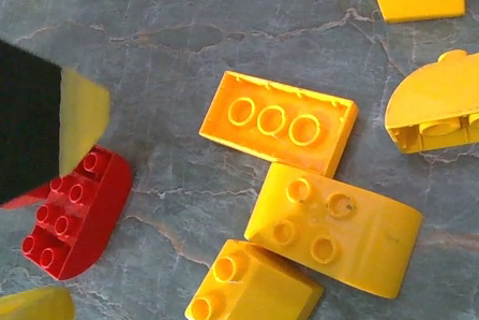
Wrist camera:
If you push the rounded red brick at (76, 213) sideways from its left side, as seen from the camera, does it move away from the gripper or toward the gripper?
Toward the gripper

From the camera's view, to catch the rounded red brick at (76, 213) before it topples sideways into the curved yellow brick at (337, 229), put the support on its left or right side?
Right

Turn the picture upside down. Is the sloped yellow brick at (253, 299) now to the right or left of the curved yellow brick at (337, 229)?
Right

